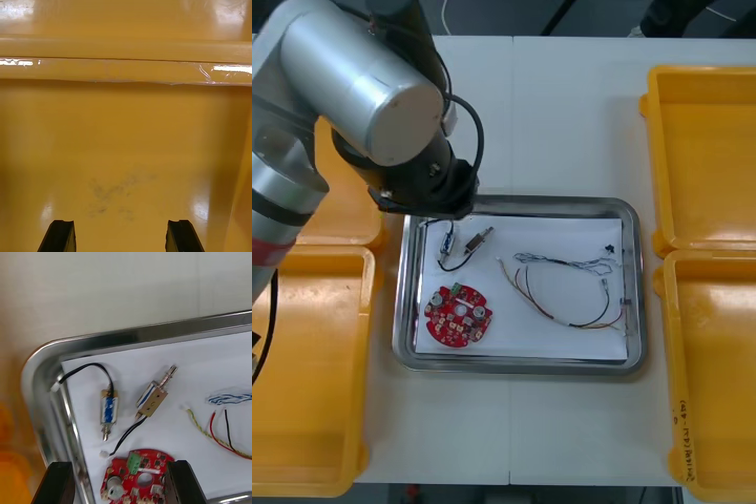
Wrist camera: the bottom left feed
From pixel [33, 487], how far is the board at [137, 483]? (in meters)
Somewhere around 0.115 m.

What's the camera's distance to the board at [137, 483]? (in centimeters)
Around 23.7 cm.

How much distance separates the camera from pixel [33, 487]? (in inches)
Approximately 8.9 in.

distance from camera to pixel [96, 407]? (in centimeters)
About 20.2 cm.

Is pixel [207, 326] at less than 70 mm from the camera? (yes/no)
no

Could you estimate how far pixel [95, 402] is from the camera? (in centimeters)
It's 20.0 cm away.

